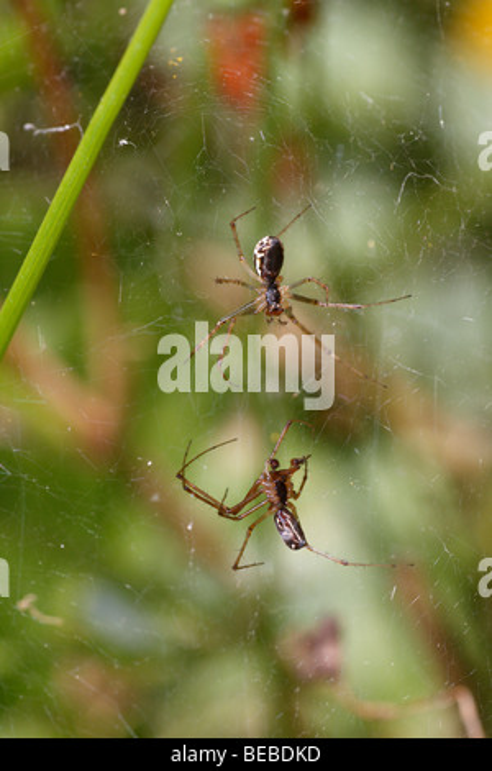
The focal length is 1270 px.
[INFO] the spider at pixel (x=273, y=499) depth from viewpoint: 8.5 cm
